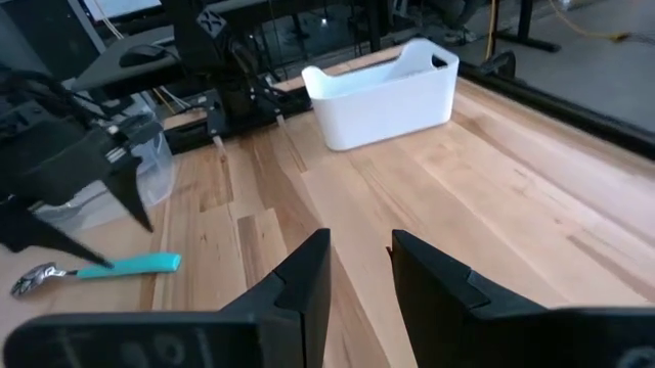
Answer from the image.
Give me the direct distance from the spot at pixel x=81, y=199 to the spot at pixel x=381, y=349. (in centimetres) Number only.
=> 39.1
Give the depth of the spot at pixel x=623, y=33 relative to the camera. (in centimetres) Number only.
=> 261.3
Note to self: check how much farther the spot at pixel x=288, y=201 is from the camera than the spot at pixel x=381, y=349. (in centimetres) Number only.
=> 15.3
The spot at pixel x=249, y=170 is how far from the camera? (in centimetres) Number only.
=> 46.0
